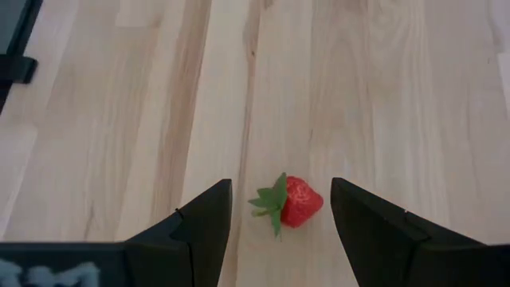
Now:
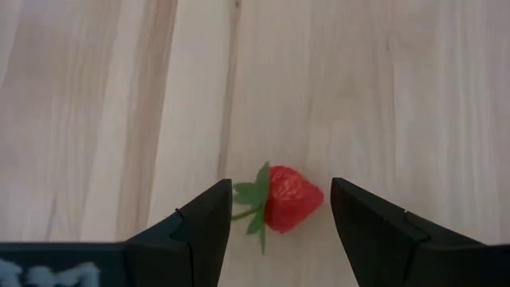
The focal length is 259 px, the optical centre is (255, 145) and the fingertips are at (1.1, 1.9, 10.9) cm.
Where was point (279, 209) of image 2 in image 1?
[292, 208]
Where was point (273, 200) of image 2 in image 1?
[289, 201]
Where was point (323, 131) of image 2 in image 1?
[321, 150]
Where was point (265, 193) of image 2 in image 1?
[283, 194]
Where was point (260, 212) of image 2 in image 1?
[278, 210]
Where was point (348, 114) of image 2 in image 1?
[340, 136]
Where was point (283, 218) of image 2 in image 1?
[294, 216]
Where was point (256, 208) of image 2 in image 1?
[275, 207]
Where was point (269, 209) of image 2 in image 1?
[285, 208]
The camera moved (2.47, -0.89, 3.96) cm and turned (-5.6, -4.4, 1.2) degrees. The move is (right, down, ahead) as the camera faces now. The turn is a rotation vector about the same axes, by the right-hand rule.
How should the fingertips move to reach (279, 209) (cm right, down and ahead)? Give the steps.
In image 1: (292, 208)
Lens distortion: small
Without the rotation = (292, 208) rotated by (5.6, 4.4, -1.2) degrees = (313, 181)
Disparity in x = 313 - 279 = 34 px
Pixels from centre = 313 - 255 = 58 px
Depth = (focal length × move right - pixels from centre × move ahead) / disparity = (259 × 2.47 - 58 × 3.96) / 34 = (639.73 - 229.68) / 34 = 410.05 / 34 = 12.1 cm
Right of the camera = (x - centre x) × depth / focal length = (279 - 255) × 12.1 / 259 = 1.1 cm
Down from the camera = (y - centre y) × depth / focal length = (209 - 145) × 12.1 / 259 = 3.0 cm
Offset = (right, down, depth) - fingertips = (1.1, 3.0, 12.1) - (1.1, 1.9, 10.9) = (0.0, 1.1, 1.2) cm
Between the fingers? maybe
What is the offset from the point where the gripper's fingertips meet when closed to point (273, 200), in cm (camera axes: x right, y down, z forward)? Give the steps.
In image 1: (289, 201)
Lens distortion: small
Without the rotation = (289, 201) rotated by (5.6, 4.4, -1.2) degrees = (310, 175)
Disparity in x = 310 - 273 = 37 px
Pixels from centre = 310 - 255 = 55 px
Depth = (focal length × move right - pixels from centre × move ahead) / disparity = (259 × 2.47 - 55 × 3.96) / 37 = (639.73 - 217.8) / 37 = 421.93 / 37 = 11.4 cm
Right of the camera = (x - centre x) × depth / focal length = (273 - 255) × 11.4 / 259 = 0.8 cm
Down from the camera = (y - centre y) × depth / focal length = (200 - 145) × 11.4 / 259 = 2.4 cm
Offset = (right, down, depth) - fingertips = (0.8, 2.4, 11.4) - (1.1, 1.9, 10.9) = (-0.3, 0.5, 0.5) cm
Between the fingers? yes
